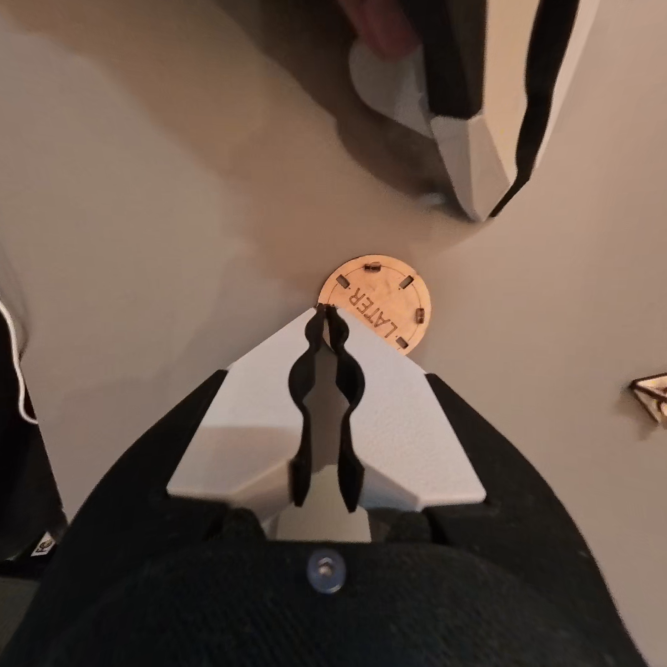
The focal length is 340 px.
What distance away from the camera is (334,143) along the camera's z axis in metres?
0.141

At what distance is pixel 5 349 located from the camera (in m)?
0.164

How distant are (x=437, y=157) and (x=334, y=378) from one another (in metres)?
0.109

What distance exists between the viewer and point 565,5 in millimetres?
91

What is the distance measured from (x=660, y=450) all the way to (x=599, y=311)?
9.0 cm

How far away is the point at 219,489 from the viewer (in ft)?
0.209

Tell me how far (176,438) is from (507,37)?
11.8 centimetres

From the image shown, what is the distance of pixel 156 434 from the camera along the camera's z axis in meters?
0.075

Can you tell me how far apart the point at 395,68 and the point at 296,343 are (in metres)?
0.091

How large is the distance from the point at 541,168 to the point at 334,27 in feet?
0.329

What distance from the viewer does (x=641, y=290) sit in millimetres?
158

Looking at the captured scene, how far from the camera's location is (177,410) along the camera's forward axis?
0.081 metres

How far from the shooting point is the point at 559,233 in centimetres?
15.2

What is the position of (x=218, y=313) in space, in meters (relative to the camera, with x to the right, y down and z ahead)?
(-0.055, -0.009, 0.160)

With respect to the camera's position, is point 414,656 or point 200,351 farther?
point 200,351

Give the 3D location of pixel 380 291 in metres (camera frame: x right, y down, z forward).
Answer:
(0.021, -0.019, 0.155)

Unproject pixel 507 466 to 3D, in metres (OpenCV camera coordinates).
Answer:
(0.036, 0.028, 0.070)

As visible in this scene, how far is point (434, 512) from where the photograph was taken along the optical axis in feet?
0.202

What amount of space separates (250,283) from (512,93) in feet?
0.379
